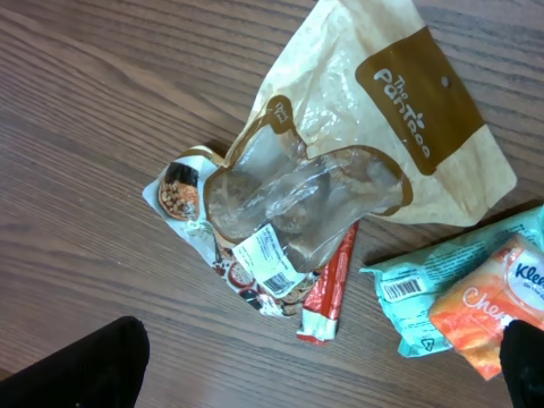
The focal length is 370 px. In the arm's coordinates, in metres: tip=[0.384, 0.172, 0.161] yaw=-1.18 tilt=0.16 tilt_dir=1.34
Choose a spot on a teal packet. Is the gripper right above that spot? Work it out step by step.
Teal packet: at (414, 277)
Going straight down, the gripper lands at: (355, 188)
Error right in the image ≈ 0.040 m
Error up in the image ≈ -0.065 m
Image right, in the arm's axes = (cos(yaw), sin(yaw)) = (cos(-1.18), sin(-1.18)) = (0.381, -0.925)
Image up, in the arm's axes = (-sin(yaw), cos(yaw)) = (0.925, 0.381)
Move = error right × image right + error up × image up = 0.040 × (0.381, -0.925) + (-0.065) × (0.925, 0.381) = (-0.045, -0.062) m
Target = tip + move = (0.384, 0.172) + (-0.045, -0.062) = (0.339, 0.110) m
Distance to move = √((-0.045)² + (-0.062)²) = 0.077 m
Lined up (within 0.02 m)? 0.077 ≥ 0.02, so no
